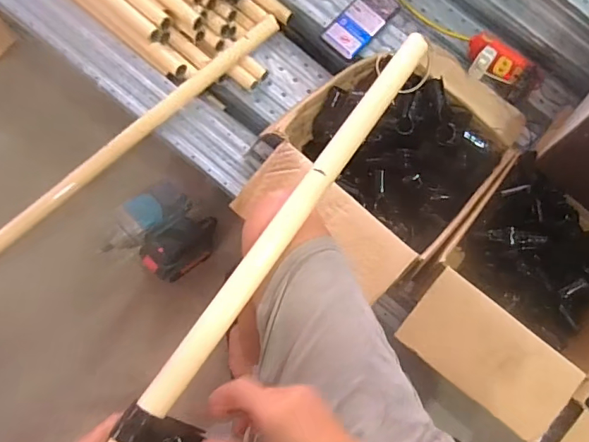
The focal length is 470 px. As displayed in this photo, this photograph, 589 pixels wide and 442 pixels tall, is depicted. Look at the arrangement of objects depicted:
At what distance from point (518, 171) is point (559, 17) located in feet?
1.20

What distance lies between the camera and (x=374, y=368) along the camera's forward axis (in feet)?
1.50

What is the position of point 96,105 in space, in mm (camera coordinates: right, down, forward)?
(-373, -217, 1049)

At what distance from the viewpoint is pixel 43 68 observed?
3.471 ft

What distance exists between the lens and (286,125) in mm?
768

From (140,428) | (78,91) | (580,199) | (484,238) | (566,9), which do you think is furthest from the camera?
(78,91)

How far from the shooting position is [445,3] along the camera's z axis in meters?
1.03

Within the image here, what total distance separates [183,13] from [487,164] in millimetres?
597

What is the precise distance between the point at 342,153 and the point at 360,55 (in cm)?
48.3

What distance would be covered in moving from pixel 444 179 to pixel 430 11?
42.0 centimetres

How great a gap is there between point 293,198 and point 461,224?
1.145ft

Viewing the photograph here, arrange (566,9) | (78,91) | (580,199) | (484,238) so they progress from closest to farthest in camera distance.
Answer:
1. (580,199)
2. (484,238)
3. (566,9)
4. (78,91)

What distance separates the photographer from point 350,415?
0.43m

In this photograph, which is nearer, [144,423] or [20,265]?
[144,423]

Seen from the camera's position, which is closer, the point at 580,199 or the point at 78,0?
the point at 580,199

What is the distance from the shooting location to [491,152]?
2.683ft

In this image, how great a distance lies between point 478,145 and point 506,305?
289 millimetres

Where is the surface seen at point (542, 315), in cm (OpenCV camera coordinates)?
(43.4, 16.5, 75.2)

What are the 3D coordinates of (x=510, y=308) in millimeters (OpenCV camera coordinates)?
(362, 145, 728)

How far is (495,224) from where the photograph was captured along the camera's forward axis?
2.670ft

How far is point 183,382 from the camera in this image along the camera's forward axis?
444 mm

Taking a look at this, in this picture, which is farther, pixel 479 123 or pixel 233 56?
pixel 233 56

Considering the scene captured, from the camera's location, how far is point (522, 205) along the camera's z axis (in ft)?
2.61
